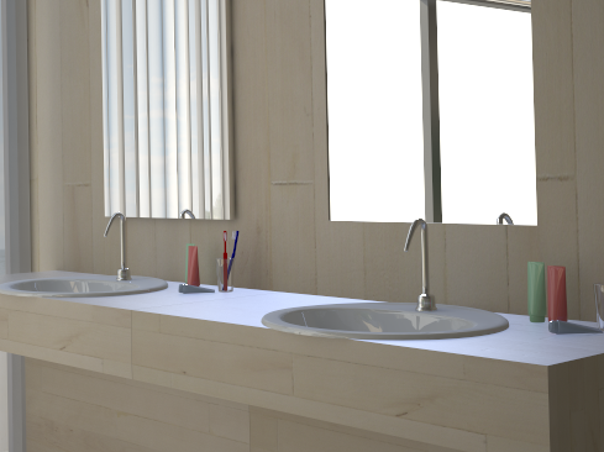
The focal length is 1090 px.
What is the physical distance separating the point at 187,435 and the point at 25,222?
1162 millimetres

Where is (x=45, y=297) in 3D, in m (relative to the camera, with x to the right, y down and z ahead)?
(-0.73, 0.20, 3.09)

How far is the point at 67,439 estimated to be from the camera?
3.74 m

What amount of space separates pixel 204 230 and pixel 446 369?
1.45 metres

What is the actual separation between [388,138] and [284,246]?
0.49 m

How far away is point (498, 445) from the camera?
6.58ft

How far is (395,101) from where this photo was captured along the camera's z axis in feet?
9.26

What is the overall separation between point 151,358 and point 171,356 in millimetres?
82

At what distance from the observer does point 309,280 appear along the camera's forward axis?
3.07 meters

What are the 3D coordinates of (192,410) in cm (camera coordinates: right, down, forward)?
(-33, 54, 325)

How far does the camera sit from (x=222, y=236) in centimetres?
333

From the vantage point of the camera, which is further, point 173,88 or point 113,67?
point 113,67

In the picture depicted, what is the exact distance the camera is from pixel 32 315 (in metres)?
3.12

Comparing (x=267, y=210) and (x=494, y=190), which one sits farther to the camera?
(x=267, y=210)

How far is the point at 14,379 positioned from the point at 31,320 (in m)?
0.98

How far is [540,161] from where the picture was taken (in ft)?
8.30

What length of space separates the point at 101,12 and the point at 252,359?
1.71 m

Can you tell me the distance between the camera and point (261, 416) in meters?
3.04

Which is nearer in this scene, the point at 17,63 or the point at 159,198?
the point at 159,198

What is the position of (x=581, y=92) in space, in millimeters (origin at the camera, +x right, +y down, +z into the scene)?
(612, -297, 2446)

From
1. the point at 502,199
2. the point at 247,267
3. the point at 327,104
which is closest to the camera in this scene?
the point at 502,199

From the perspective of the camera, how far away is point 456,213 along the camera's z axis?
8.88 feet

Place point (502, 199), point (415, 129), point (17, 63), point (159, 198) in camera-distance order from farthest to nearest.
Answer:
point (17, 63) → point (159, 198) → point (415, 129) → point (502, 199)
